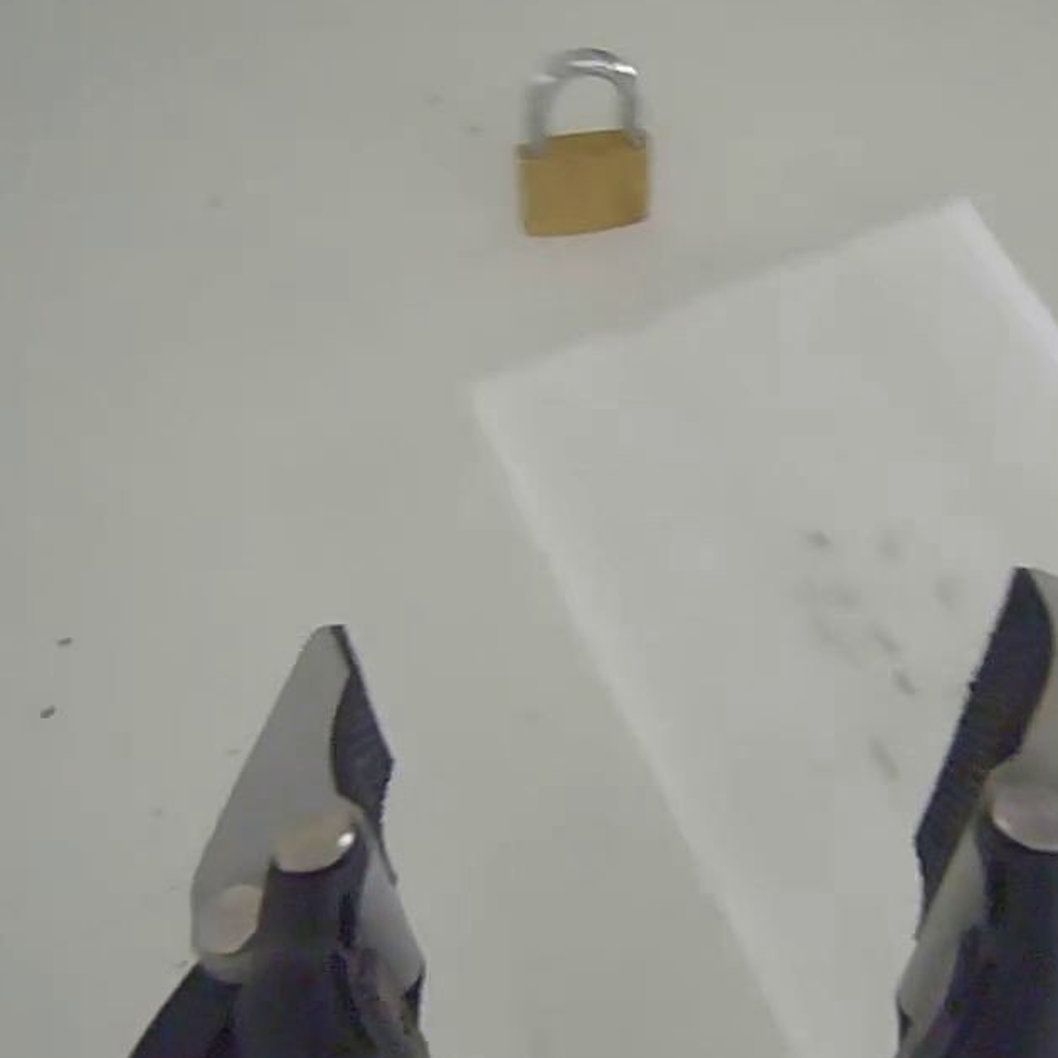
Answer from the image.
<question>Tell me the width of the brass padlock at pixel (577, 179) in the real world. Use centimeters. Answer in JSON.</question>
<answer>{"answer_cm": 4.1}</answer>
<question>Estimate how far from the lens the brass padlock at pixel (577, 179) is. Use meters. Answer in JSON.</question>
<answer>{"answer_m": 0.267}</answer>
